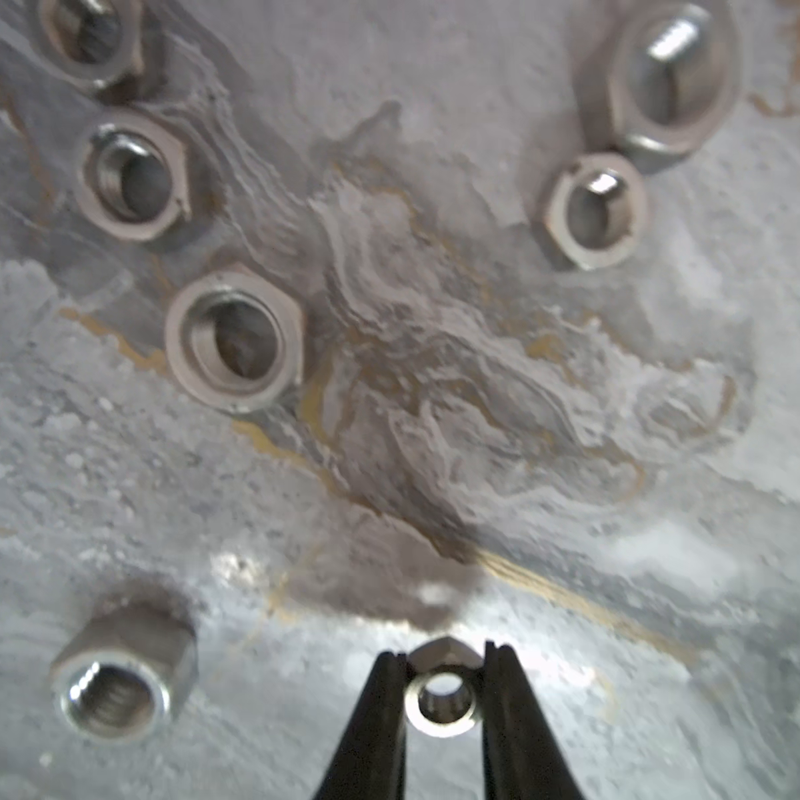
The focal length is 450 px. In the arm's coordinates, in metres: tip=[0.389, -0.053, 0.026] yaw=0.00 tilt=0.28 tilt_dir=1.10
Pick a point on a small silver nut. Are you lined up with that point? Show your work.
Small silver nut: pixel (439, 699)
Spot straight below the gripper: (444, 662)
Gap right in the image ~ -0.001 m
Gap up in the image ~ -0.008 m
Image right, in the arm's axes = (cos(yaw), sin(yaw)) = (cos(0.00), sin(0.00)) = (1.000, 0.000)
Image up, in the arm's axes = (-sin(yaw), cos(yaw)) = (0.000, 1.000)
Move = gap right * image right + gap up * image up = -0.001 * (1.000, 0.000) + (-0.008) * (0.000, 1.000) = (-0.001, -0.008) m
New position = tip + move = (0.389, -0.053) + (-0.001, -0.008) = (0.388, -0.061) m
Distance to move = sqrt((-0.001)**2 + (-0.008)**2) = 0.008 m
Lined up (within 0.02 m)? 0.008 < 0.02, so yes
